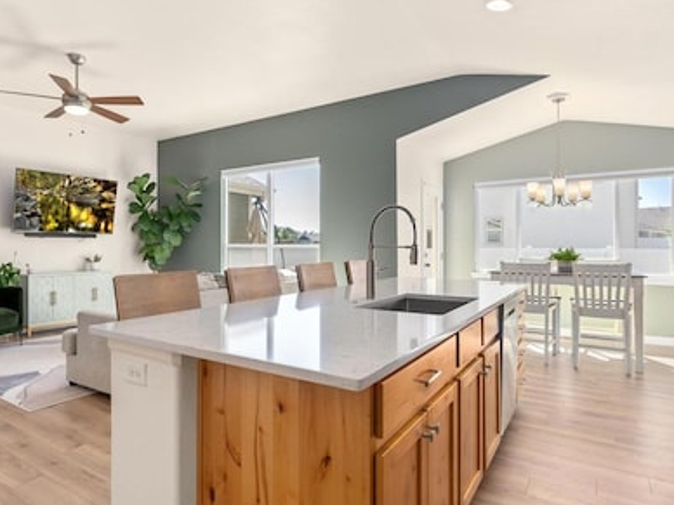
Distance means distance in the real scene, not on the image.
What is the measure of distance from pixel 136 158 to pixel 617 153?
21.1 feet

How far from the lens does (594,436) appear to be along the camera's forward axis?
2937mm

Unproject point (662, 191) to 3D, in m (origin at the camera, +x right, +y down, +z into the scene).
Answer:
(3.61, -0.67, 5.77)

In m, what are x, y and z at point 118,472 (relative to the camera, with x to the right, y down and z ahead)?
(-0.71, 0.72, 1.45)

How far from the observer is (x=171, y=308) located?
6.53 feet

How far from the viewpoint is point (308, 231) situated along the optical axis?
6.18 metres

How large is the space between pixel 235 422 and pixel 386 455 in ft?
1.41

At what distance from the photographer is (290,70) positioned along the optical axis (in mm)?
4663

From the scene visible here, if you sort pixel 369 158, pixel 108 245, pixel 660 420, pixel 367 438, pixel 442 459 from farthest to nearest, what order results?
pixel 108 245, pixel 369 158, pixel 660 420, pixel 442 459, pixel 367 438

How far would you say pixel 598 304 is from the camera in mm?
4690

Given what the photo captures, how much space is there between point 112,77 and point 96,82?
0.88ft

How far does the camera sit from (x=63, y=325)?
5823 millimetres

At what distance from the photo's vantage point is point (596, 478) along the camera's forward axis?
2412 millimetres

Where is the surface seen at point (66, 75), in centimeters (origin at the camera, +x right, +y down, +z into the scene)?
(-271, -176, 448)

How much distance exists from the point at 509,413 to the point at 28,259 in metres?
5.81

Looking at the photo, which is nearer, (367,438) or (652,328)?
(367,438)

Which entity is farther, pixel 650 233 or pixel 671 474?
pixel 650 233

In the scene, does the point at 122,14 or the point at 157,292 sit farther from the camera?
the point at 122,14

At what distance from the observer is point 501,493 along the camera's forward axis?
222cm

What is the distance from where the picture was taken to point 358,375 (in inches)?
40.2

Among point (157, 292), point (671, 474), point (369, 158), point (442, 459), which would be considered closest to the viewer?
point (442, 459)

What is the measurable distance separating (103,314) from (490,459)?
2.60 meters

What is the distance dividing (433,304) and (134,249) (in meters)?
5.75
